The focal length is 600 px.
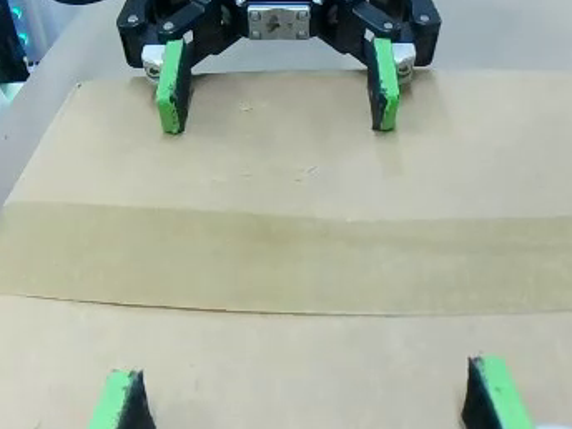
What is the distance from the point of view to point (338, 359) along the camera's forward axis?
16.2cm

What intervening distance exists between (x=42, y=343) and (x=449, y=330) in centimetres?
11.9

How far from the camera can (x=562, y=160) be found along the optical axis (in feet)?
0.79

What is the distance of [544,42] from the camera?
52.7 cm

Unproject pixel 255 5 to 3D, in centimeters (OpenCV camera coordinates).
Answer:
(-1.5, -10.4, 29.0)

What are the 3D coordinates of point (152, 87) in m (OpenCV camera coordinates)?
(-0.068, -0.064, 0.296)

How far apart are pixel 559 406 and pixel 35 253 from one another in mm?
169

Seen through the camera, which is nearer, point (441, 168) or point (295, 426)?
point (295, 426)

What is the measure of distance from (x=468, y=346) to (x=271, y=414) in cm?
5.8

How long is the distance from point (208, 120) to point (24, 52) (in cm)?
198.1

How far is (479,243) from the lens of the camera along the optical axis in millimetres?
191

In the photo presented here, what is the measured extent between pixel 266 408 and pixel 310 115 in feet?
0.51

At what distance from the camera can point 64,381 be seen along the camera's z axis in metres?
0.15

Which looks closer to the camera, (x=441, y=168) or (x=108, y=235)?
(x=108, y=235)

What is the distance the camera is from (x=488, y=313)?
17.1 cm

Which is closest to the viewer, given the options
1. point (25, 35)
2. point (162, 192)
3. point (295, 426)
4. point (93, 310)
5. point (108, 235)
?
point (295, 426)

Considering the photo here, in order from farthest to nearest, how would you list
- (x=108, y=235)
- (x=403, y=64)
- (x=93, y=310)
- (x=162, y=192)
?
(x=403, y=64) > (x=162, y=192) > (x=108, y=235) > (x=93, y=310)

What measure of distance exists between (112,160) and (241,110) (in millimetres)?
65

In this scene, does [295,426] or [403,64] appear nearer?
[295,426]

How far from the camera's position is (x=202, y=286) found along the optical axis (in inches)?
7.18

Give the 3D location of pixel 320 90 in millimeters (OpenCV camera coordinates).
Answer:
(16, -60, 287)

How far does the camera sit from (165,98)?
0.26 m

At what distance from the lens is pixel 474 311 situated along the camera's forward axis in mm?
171
